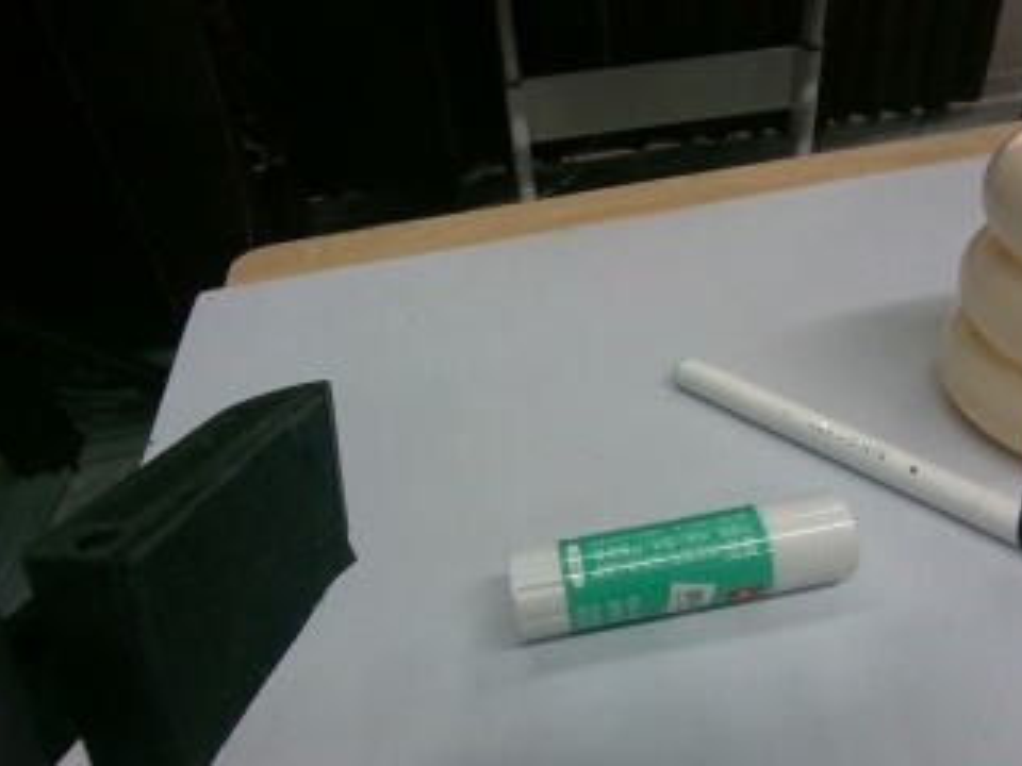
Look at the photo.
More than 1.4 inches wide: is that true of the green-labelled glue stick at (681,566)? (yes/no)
No.

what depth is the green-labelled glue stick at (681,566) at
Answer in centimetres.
Approximately 18.7 centimetres.

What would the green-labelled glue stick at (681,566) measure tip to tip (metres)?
Approximately 0.096 metres.

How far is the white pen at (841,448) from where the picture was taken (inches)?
Approximately 9.4 inches.

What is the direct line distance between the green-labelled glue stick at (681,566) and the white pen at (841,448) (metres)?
Approximately 0.084 metres.

